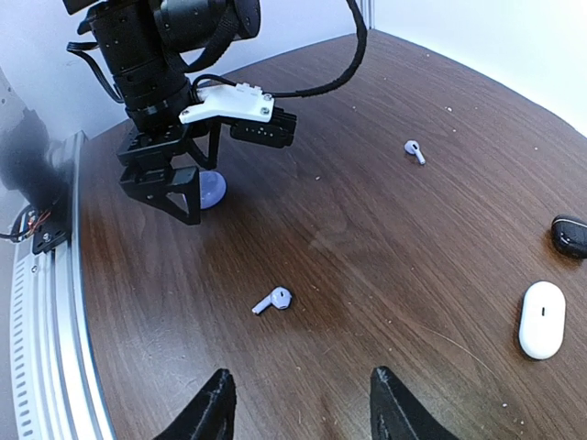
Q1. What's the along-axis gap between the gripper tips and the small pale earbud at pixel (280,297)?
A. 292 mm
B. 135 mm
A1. B

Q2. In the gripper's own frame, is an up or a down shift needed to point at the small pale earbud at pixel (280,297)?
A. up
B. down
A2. B

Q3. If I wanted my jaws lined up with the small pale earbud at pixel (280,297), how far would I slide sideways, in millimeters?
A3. Left 16 mm

